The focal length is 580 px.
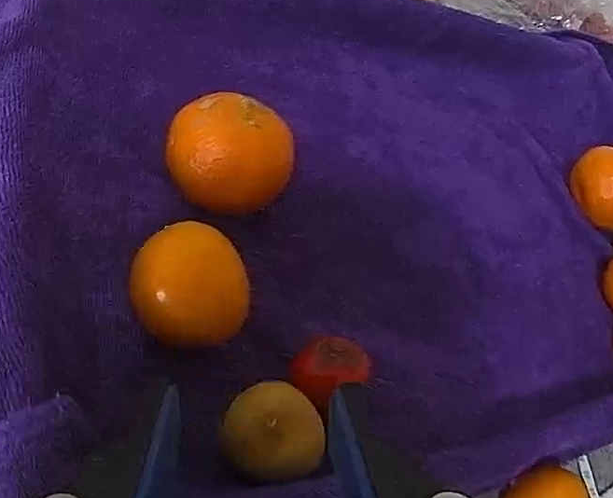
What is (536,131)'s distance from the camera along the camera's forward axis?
0.970 feet

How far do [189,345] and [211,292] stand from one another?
16 millimetres

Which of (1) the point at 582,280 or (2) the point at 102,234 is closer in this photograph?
(2) the point at 102,234

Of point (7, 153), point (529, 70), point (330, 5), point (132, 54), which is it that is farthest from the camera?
point (529, 70)

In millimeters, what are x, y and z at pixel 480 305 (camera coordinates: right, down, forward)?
(68, 22, 216)

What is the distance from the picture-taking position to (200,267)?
5.63 inches

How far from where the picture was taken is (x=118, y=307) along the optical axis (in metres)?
0.148

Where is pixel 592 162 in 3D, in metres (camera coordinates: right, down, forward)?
(0.142, -0.042, 0.258)

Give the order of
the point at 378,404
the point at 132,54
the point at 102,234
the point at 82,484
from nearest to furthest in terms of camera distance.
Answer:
the point at 82,484 → the point at 102,234 → the point at 378,404 → the point at 132,54

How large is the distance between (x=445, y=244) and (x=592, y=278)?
9.2 cm

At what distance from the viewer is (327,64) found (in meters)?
0.253

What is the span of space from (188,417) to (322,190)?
0.099 m

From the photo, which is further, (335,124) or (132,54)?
(335,124)

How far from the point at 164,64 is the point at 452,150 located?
0.438 feet

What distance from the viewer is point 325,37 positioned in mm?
251

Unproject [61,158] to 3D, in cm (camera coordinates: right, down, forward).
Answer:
(-6.9, -2.6, 15.2)

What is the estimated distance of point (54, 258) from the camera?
134 mm

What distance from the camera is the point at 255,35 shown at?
233 millimetres

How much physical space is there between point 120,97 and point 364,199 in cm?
9.7

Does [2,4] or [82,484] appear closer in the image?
[82,484]

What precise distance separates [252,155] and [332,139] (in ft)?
0.216

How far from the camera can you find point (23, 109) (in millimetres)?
142

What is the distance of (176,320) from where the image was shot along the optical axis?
0.141 m
